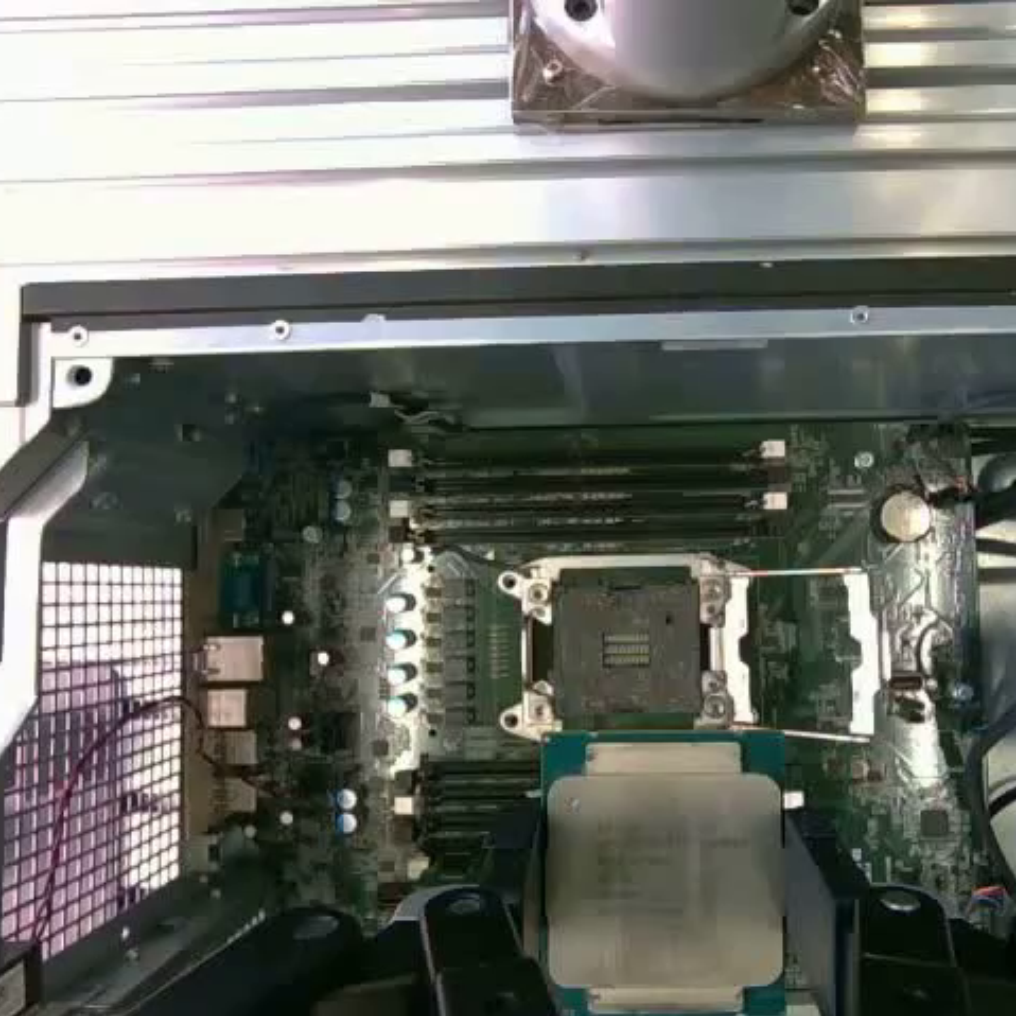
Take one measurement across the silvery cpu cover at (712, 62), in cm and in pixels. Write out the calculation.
Physical size: about 15.5 cm
Edges: (514, 62), (862, 62)
Apparent size = 862 - 514 = 348 px
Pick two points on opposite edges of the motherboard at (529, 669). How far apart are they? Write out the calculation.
Physical size: about 29.6 cm
Edges: (210, 678), (971, 658)
Apparent size = sqrt((971 - 210)^2 + (678 - 658)^2) = 761 px
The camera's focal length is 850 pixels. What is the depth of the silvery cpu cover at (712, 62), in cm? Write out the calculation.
Depth = focal length * physical size / apparent size = 850 * 15.5 / 348 = 37.9 cm
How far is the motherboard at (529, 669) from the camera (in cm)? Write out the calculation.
Depth = focal length * physical size / apparent size = 850 * 29.6 / 761 = 33.1 cm
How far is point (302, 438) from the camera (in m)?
0.348
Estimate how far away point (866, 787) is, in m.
0.334
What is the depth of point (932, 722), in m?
0.336
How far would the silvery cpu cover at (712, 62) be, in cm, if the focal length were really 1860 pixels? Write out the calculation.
Depth = focal length * physical size / apparent size = 1860 * 15.5 / 348 = 82.8 cm
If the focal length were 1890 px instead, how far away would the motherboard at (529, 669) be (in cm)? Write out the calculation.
Depth = focal length * physical size / apparent size = 1890 * 29.6 / 761 = 73.5 cm
